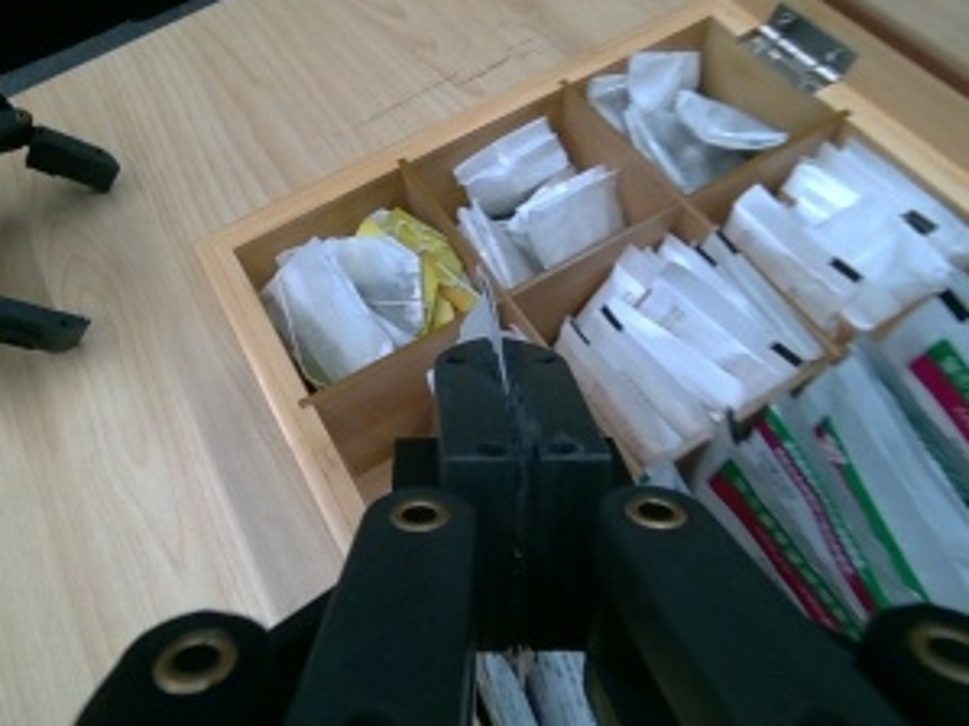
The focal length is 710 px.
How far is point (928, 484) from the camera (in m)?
0.166
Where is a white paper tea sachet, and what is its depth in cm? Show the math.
Location: (520, 160)
Edge pixels: (471, 196), (559, 141)
Span in the image = sqrt((559 - 471)**2 + (196 - 141)**2) = 104 px
True span ~ 3.9 cm
Depth = focal length * true span / span in the image = 710 * 3.9 / 104 = 26.6 cm
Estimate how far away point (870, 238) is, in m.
0.220
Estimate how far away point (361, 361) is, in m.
0.229
